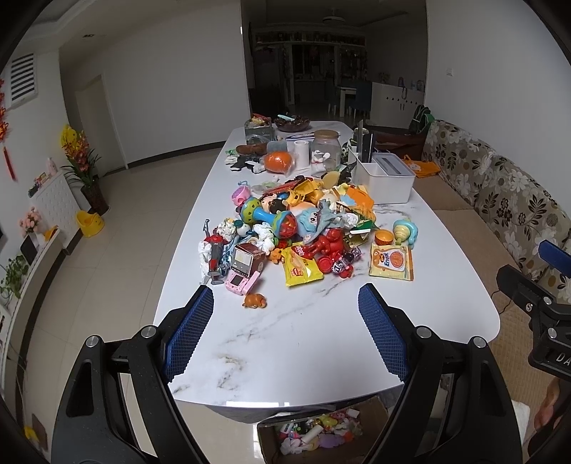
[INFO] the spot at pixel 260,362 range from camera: 328mm
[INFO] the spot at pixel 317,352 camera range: 337mm
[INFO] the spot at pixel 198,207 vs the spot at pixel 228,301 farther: The spot at pixel 198,207
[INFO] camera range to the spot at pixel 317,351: 340mm
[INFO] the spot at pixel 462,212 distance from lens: 1198mm
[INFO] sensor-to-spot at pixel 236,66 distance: 2386mm
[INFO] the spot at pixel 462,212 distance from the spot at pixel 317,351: 1508mm
